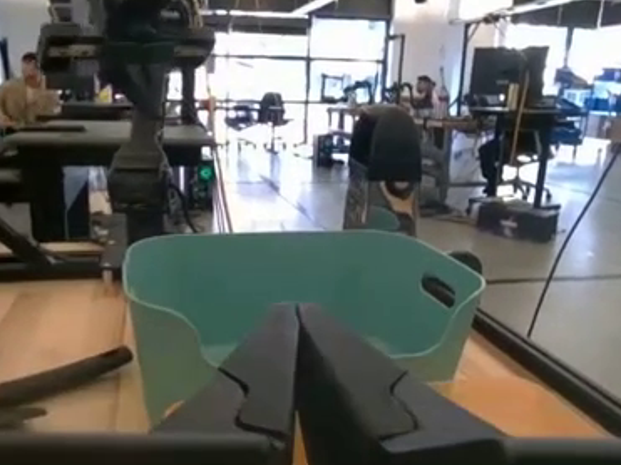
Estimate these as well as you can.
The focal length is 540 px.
When you look at this photo, can you tell me which of the two, pixel (307,7) or pixel (369,373), is positioned farther away from the camera that took it? -> pixel (307,7)
When you look at this photo, can you tell me which of the two, pixel (369,362) or pixel (2,179), is positioned farther away from the camera that took it? -> pixel (2,179)
When you look at this photo, can you tell me which of the two, pixel (308,285) or pixel (531,86), is positioned farther away from the camera that took it? -> pixel (531,86)
